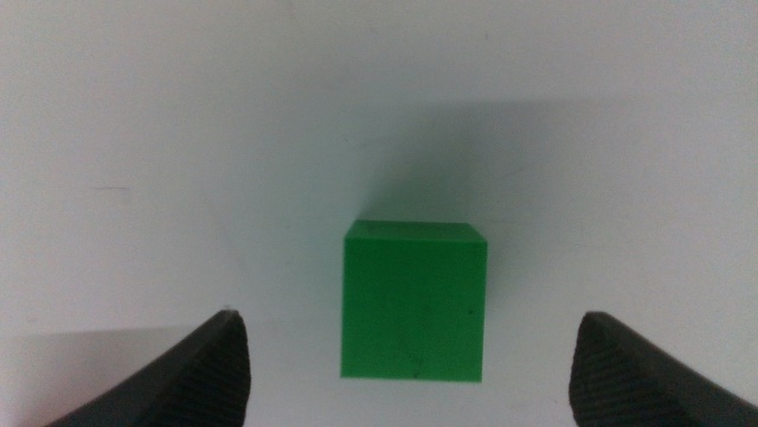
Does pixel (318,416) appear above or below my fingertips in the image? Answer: below
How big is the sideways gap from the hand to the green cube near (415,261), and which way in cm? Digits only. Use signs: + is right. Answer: +0.5
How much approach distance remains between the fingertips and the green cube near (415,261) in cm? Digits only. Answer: 6.3
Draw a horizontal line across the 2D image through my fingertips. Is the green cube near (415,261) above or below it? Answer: above
